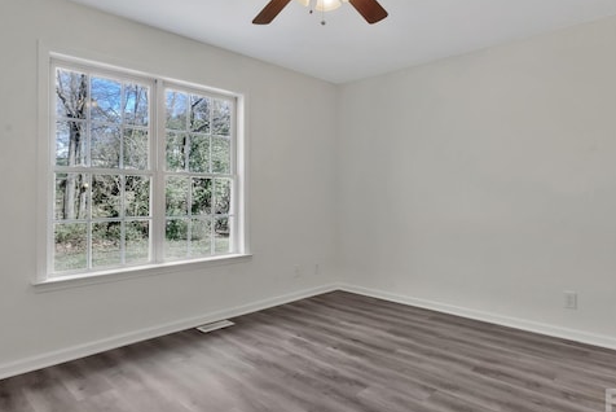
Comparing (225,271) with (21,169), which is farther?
(225,271)

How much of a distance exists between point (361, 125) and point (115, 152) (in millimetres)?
2749

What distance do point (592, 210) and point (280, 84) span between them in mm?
3223

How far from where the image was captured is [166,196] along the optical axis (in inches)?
141

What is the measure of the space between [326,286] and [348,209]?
1.00 m

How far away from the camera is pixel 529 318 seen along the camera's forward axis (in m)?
3.45

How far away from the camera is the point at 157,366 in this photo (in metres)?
2.83

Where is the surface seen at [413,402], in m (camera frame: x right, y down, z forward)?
(0.61, 1.12, 2.28)

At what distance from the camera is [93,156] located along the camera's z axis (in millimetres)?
3160

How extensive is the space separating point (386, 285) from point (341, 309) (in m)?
0.71

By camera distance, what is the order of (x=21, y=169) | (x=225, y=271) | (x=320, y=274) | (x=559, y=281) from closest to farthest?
(x=21, y=169) < (x=559, y=281) < (x=225, y=271) < (x=320, y=274)

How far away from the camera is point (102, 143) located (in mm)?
3210

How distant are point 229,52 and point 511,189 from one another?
3.02m

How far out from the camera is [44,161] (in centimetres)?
285

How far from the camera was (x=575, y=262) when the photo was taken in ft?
10.5

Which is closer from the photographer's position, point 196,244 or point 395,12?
point 395,12

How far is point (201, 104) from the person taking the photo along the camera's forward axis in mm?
3832

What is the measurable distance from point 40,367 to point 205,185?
6.09 ft

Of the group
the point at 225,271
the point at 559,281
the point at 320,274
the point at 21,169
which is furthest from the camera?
the point at 320,274

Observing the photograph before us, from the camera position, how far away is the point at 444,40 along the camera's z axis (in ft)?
11.5

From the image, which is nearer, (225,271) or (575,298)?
(575,298)

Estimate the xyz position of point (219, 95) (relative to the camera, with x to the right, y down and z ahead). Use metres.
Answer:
(-0.89, -1.12, 3.96)

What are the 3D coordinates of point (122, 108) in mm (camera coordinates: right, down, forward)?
(-1540, -819, 3314)
